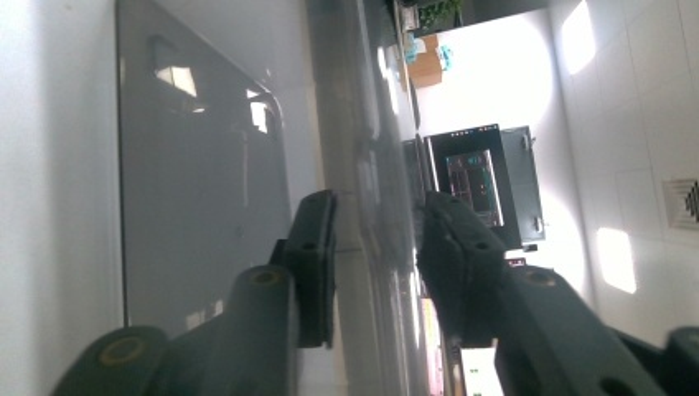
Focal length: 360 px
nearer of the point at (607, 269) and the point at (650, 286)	The point at (650, 286)
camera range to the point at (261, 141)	0.9 ft
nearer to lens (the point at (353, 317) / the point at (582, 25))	The point at (353, 317)
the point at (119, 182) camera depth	0.5 ft
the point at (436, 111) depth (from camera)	13.7 ft
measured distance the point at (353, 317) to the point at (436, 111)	14.2 ft
